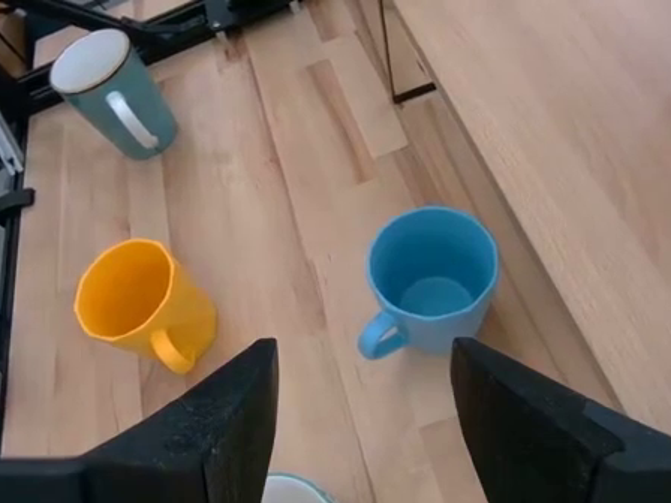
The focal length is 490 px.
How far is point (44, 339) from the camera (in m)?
0.508
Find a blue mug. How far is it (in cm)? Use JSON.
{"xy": [433, 255], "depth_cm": 38.8}
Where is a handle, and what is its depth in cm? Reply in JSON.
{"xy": [116, 102], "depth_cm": 50.3}
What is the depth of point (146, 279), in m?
0.433
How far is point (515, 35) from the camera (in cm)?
33.5
